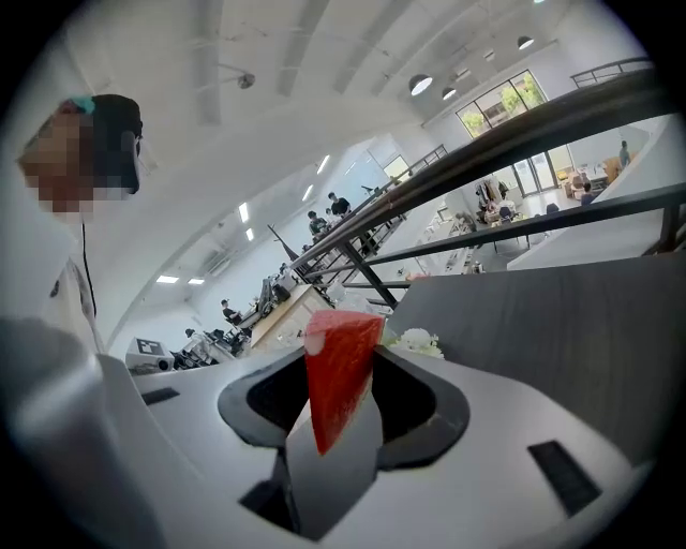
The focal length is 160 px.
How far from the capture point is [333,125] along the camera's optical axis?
2.79 m

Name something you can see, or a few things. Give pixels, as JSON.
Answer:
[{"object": "wedge", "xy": [338, 374]}]

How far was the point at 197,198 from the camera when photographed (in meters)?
1.67

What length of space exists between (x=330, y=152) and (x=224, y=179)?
2.03 m

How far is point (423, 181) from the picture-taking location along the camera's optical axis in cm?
34.7

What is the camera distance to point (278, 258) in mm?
6788

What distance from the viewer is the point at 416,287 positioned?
477 millimetres

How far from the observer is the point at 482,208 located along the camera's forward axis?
193.16 inches

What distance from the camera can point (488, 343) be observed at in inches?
8.61

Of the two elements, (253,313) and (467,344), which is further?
(253,313)

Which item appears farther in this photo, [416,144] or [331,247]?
[416,144]

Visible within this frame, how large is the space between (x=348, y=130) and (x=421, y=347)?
14.301 ft

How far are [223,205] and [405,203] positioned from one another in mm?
2457

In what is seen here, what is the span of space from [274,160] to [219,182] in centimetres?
95.9

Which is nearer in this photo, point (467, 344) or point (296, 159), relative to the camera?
point (467, 344)

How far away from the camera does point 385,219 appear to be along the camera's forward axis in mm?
538

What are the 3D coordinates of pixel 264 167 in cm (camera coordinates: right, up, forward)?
(-124.3, 164.2, 216.5)

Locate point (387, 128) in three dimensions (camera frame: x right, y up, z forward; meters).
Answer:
(1.280, 4.146, 3.703)
